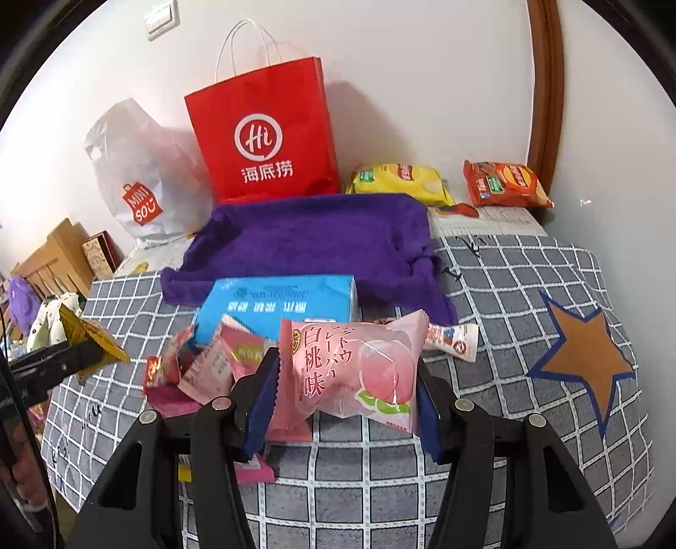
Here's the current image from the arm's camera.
Q1. Does point (420, 327) lie beyond 4 centimeters of the camera? Return a boolean.
A1. True

Q2. Which has the lower depth value, point (364, 357) or point (277, 149)?
A2. point (364, 357)

Q3. Depth reading at point (156, 245), in cm? Round it. Number only.
A3. 46

